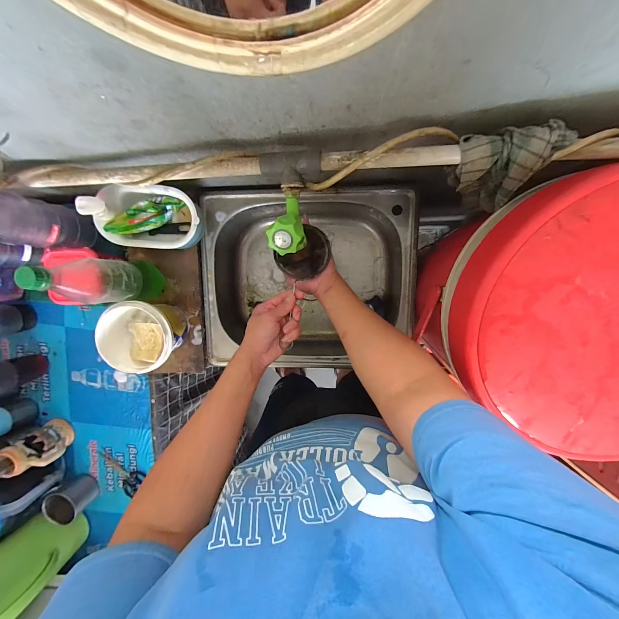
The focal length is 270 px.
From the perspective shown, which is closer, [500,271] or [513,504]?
[513,504]

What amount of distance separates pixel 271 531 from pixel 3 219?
0.589m

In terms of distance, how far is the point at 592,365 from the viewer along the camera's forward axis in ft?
1.096

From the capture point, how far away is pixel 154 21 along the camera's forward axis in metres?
0.184

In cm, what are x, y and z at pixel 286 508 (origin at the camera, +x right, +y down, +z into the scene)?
(-2.3, 19.9, 27.2)

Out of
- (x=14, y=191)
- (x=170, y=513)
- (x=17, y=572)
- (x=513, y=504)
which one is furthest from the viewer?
(x=17, y=572)

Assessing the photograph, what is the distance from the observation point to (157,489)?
0.320m

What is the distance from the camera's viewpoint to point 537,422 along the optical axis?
363 millimetres

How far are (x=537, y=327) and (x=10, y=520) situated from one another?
1.095 m

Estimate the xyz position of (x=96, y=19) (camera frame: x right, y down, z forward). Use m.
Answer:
(-0.133, -0.181, 0.174)

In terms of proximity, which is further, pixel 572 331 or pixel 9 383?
pixel 9 383

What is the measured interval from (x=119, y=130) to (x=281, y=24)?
0.304 metres

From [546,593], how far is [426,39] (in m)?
0.400

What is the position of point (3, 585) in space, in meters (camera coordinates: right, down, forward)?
(-0.634, 0.572, 0.563)

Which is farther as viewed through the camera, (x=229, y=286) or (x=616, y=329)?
(x=229, y=286)

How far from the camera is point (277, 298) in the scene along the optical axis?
0.473 meters

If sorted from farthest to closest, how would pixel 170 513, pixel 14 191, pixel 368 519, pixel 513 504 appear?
pixel 14 191, pixel 170 513, pixel 368 519, pixel 513 504

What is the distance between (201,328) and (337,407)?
1.813 ft

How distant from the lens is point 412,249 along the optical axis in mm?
590

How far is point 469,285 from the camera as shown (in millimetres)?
356

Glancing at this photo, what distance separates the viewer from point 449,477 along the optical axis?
22.7 centimetres

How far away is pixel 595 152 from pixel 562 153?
1.35 inches

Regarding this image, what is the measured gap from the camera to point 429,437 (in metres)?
0.264
